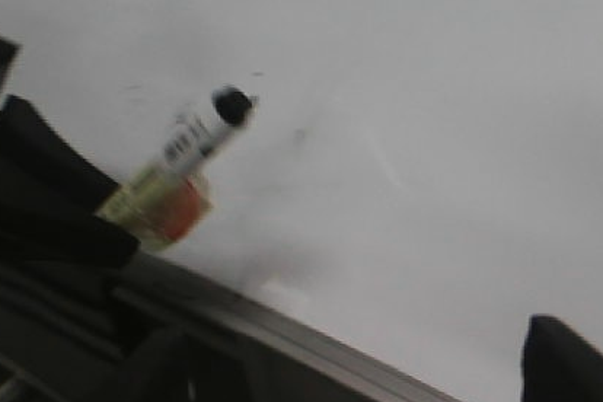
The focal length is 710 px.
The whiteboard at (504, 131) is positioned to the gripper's right.
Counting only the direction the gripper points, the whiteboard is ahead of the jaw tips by 22 centimeters.
